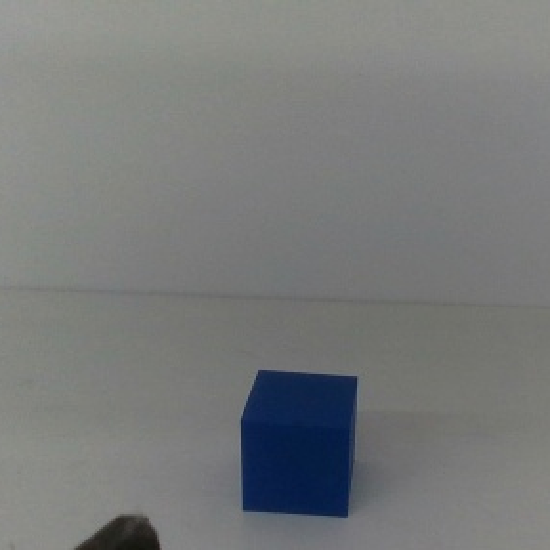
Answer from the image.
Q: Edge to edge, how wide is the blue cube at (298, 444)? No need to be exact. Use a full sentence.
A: For the blue cube at (298, 444), the width is 5 cm.
